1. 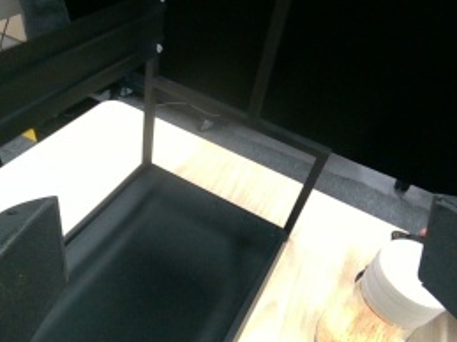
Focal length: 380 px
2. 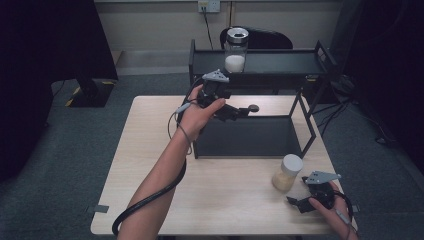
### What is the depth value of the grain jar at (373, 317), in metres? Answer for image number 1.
0.283 m

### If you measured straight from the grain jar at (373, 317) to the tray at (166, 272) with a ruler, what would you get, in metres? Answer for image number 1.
0.187 m

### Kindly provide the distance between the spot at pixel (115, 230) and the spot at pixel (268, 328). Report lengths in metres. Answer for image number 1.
0.182 m

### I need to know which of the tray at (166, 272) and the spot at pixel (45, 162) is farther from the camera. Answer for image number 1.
the spot at pixel (45, 162)

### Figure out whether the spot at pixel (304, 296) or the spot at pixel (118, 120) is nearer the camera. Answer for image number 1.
the spot at pixel (304, 296)

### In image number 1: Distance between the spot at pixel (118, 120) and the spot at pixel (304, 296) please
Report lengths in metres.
0.340 m

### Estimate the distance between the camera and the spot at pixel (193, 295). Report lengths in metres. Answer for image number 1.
0.354 m

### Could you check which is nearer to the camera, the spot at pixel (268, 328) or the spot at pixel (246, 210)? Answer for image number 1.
the spot at pixel (268, 328)

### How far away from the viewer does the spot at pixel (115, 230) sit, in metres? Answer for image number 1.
0.394 m

